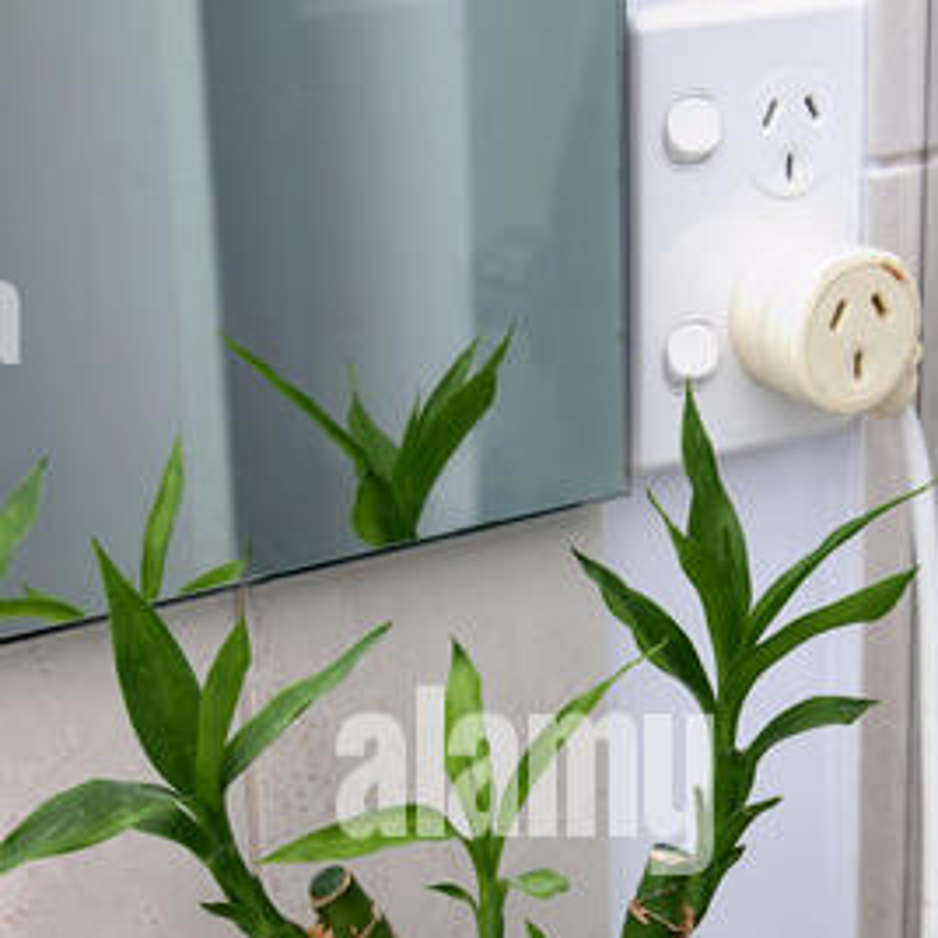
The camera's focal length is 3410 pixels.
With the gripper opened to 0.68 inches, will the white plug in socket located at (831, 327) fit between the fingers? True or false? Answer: false
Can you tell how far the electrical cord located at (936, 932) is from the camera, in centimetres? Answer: 92.6 centimetres
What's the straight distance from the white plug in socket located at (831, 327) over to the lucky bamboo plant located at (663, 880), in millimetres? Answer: 167 millimetres
